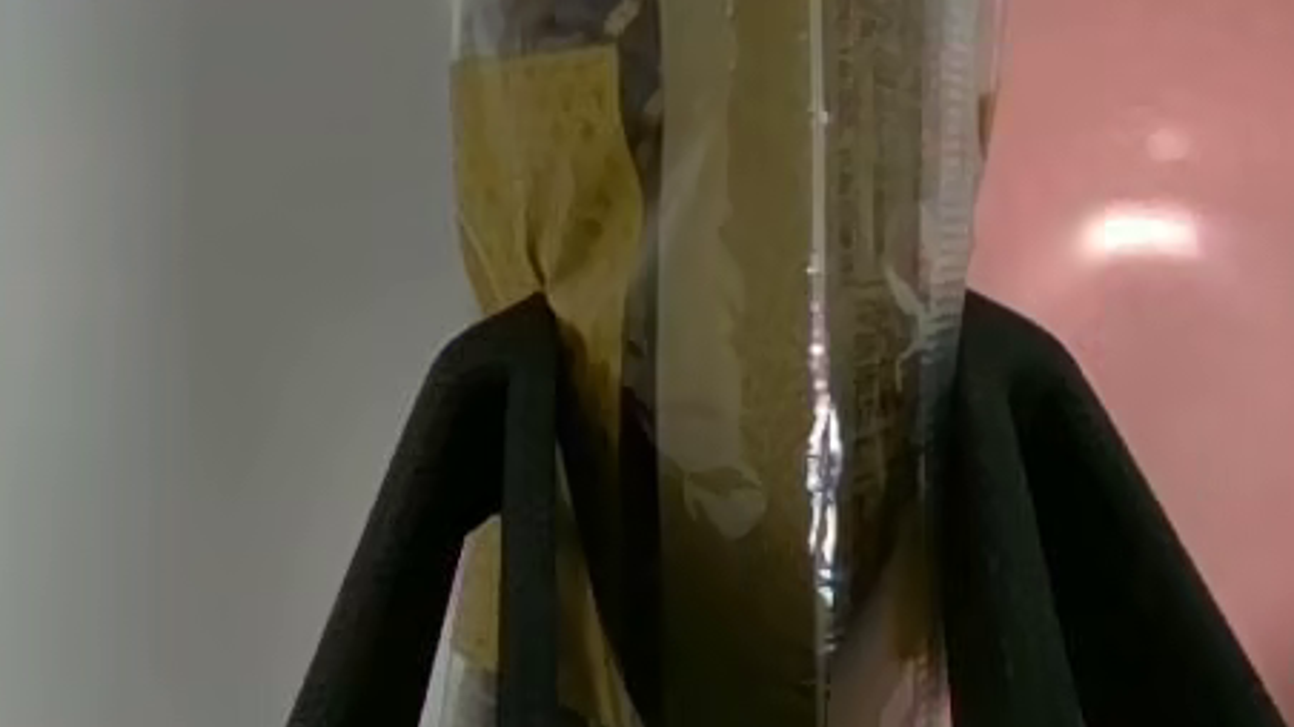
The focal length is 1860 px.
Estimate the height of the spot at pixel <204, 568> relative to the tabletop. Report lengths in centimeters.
0.0
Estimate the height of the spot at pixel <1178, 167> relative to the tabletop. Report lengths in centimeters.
1.8
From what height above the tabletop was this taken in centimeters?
32.8
